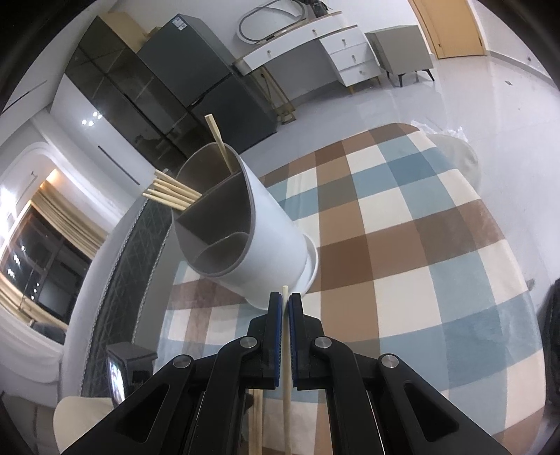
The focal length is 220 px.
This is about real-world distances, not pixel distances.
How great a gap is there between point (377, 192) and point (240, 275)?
21.6 cm

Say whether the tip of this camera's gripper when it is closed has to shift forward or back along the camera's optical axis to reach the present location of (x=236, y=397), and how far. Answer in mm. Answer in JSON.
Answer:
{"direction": "back", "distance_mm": 81}

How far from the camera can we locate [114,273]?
631 millimetres

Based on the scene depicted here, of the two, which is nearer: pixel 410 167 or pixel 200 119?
pixel 410 167

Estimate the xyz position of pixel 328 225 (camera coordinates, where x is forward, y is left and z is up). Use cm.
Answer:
(29.6, -5.9, 2.5)

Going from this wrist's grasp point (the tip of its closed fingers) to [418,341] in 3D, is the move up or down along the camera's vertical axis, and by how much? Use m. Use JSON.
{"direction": "down", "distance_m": 0.053}

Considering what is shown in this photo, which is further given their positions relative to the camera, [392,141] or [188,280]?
[188,280]

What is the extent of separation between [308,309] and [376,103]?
4.875 ft

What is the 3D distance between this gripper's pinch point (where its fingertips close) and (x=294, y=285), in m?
0.107

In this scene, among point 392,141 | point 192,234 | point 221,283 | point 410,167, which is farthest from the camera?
point 392,141

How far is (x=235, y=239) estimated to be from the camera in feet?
0.630

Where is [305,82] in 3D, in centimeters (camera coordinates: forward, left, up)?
(168.9, -19.0, 158.9)

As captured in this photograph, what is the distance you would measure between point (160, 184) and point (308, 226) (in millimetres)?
209

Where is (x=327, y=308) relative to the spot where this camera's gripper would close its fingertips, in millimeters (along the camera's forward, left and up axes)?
(98, -45, -36)

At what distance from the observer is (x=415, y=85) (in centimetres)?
105.3

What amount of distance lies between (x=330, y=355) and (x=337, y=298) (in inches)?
6.63

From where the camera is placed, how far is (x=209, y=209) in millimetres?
215

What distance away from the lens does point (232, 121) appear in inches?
60.57

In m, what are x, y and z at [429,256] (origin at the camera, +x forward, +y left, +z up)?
(0.192, -0.153, -0.013)

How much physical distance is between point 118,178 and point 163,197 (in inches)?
106.98

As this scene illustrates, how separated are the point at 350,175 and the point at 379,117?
1.030m

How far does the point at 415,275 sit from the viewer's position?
191 mm

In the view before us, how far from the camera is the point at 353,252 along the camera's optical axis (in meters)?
0.249

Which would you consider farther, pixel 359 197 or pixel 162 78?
pixel 162 78

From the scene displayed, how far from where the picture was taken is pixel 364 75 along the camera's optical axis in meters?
1.237

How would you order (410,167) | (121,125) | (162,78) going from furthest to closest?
(121,125), (162,78), (410,167)

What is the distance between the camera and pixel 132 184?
6.829 feet
